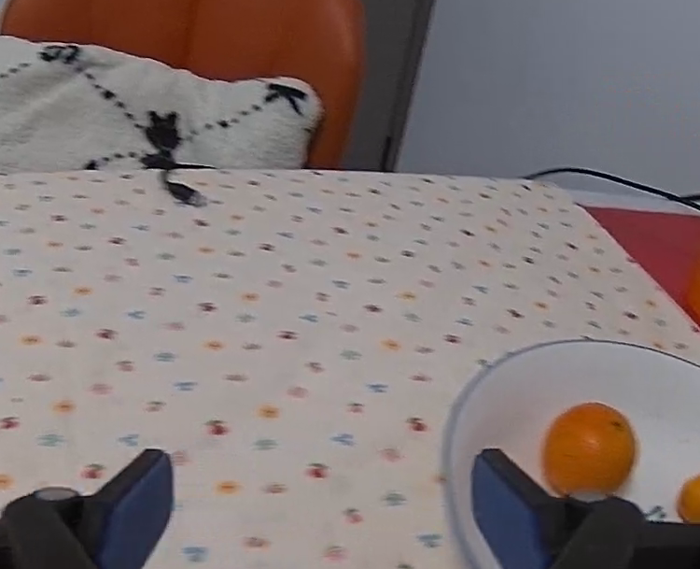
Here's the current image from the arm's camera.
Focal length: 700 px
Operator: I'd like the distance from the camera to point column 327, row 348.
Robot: ~335 mm
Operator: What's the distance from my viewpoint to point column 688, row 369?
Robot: ~312 mm
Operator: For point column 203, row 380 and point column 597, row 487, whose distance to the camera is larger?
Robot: Point column 203, row 380
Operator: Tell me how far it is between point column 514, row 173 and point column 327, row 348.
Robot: ~1173 mm
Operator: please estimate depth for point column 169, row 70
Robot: ~774 mm
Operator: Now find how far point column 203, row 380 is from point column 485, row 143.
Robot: ~1315 mm
